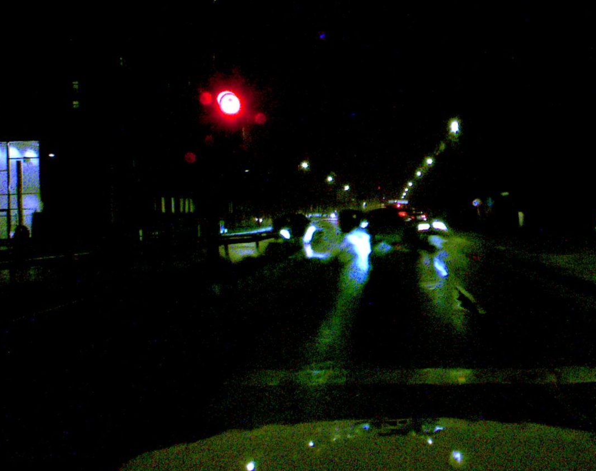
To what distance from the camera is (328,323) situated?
7.79m

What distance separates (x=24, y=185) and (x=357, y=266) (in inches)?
898

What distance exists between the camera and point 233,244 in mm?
18330

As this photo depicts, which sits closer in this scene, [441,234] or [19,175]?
[441,234]

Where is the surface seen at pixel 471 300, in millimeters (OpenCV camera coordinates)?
(3095, 1140, 9172)

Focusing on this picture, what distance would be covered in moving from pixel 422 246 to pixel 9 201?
72.6 ft

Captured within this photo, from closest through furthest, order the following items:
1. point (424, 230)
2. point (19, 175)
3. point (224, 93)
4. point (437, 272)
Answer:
point (224, 93) → point (437, 272) → point (424, 230) → point (19, 175)

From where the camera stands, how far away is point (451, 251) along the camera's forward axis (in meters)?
19.7

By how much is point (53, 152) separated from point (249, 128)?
41.6 m

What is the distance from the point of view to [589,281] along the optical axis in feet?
35.3

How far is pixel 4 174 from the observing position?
31005mm

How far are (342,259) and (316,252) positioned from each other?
39.5 inches

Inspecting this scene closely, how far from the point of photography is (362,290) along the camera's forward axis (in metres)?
11.0

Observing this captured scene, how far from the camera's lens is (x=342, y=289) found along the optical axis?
11347 mm

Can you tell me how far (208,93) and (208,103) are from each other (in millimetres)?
153

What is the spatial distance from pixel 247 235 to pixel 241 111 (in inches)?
392

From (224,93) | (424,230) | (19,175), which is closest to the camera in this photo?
(224,93)

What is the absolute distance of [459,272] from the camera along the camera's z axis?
44.2 feet

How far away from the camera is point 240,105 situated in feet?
29.5

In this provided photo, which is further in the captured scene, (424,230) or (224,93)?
(424,230)

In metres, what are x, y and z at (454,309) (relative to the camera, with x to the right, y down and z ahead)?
(2.54, 1.18, 8.36)

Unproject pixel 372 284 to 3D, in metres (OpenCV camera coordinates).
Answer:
(1.68, 1.06, 11.59)
